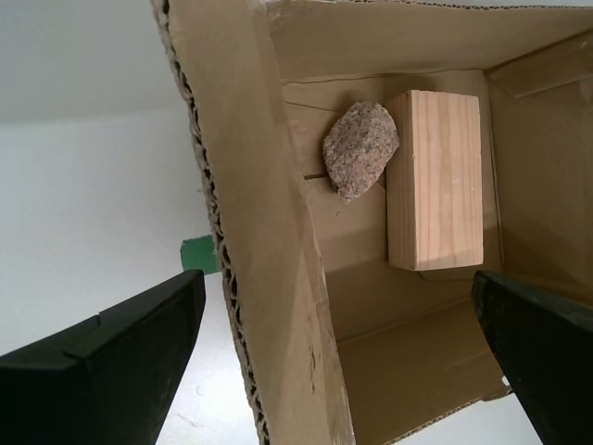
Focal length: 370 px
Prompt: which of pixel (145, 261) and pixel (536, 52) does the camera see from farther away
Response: Pixel (536, 52)

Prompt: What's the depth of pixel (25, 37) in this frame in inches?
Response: 7.8in

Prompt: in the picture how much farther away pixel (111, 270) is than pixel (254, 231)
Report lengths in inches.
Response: 5.3in

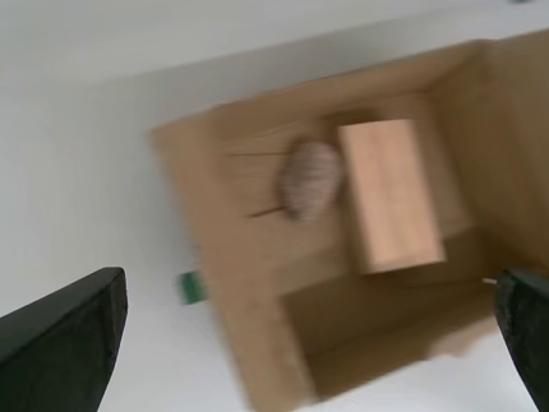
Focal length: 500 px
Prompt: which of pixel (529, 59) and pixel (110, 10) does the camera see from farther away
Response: Pixel (110, 10)

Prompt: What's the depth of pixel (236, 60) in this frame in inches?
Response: 17.6in

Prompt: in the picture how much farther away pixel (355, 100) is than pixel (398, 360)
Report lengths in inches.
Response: 4.0in

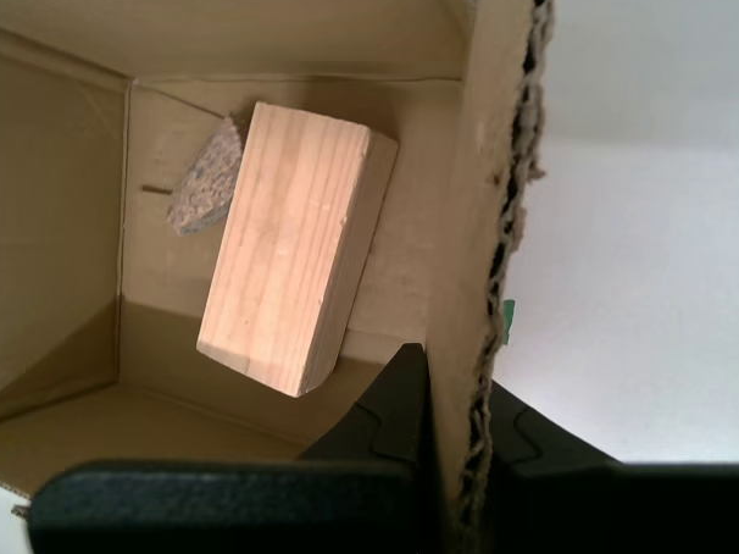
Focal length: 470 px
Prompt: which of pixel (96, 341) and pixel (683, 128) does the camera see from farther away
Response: Pixel (96, 341)

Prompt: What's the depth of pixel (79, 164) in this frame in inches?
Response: 10.8in

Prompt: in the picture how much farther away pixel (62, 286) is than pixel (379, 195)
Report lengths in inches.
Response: 1.9in

